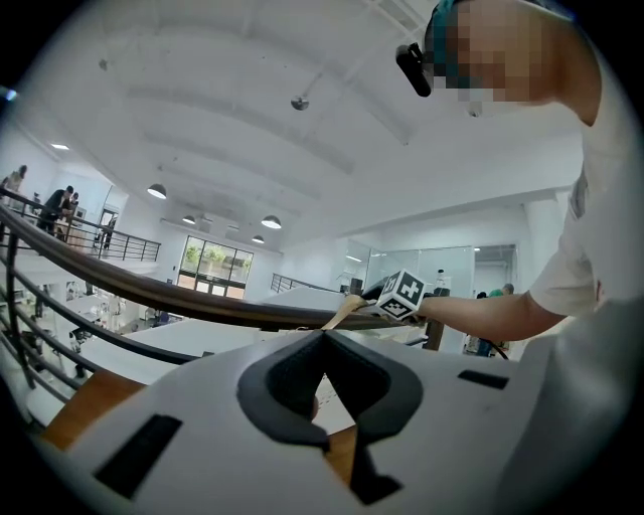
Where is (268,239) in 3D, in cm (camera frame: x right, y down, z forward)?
(-243.2, -77.0, 670.6)

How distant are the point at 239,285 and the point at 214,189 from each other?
4230 millimetres

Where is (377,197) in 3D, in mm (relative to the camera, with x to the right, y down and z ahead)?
(972, -1021, 2434)

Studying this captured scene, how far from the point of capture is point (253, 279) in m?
6.523

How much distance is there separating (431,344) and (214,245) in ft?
25.496

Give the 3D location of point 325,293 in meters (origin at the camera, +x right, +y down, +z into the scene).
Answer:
(0.066, 0.589, 2.398)

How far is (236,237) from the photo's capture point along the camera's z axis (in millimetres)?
6201

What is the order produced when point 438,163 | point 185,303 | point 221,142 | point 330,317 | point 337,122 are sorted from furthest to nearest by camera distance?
point 221,142 → point 337,122 → point 438,163 → point 330,317 → point 185,303

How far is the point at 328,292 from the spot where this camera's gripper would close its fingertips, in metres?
2.384

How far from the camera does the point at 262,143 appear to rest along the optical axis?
2.727 meters

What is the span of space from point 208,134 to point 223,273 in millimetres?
5505

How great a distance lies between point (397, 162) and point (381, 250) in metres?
2.637

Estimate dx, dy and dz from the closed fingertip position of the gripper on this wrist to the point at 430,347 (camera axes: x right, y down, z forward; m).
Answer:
(1.063, 0.844, 1.066)

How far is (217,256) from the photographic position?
6.089 meters

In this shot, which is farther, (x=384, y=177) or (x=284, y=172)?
(x=284, y=172)

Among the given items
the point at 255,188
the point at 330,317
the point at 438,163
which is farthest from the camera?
the point at 255,188

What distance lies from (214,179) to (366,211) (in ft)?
15.232

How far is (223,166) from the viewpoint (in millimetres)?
3381

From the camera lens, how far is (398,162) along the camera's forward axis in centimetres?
211.3

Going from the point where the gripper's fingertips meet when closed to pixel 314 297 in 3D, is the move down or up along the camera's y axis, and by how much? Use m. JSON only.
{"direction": "down", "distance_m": 0.571}

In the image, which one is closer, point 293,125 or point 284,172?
point 293,125

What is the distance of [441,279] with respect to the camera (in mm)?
1274

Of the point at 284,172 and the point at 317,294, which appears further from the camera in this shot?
the point at 284,172

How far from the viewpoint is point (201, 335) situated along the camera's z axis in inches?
57.95

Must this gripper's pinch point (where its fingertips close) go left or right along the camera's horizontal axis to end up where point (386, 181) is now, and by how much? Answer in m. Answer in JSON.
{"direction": "right", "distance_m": 1.102}

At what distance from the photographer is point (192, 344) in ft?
4.537

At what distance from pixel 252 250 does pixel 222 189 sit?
3.064 metres
